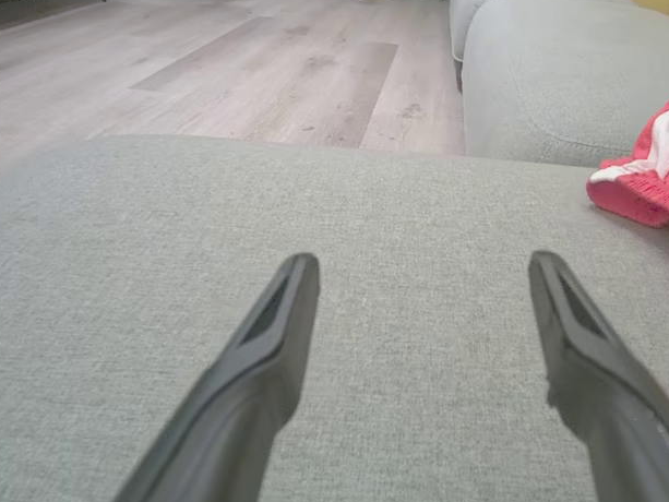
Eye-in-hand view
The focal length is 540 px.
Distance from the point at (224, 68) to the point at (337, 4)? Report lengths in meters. It's about 1.364 m.
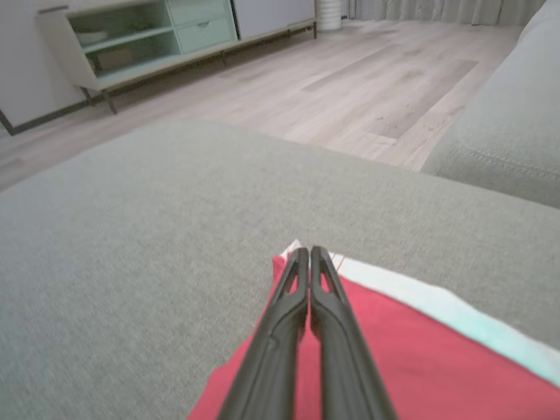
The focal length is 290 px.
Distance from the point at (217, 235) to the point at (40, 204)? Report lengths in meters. It's about 0.225 m.
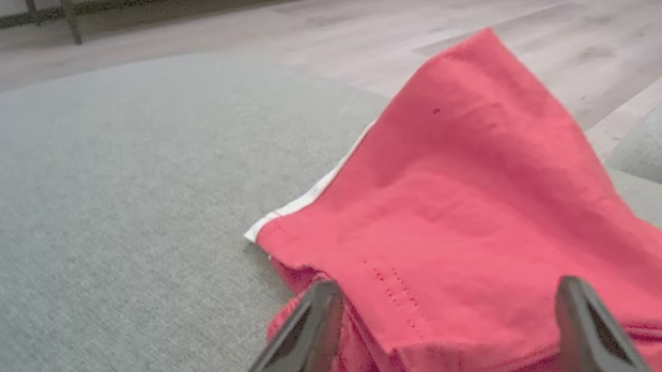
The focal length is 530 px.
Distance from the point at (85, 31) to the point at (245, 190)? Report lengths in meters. It's about 1.940 m.
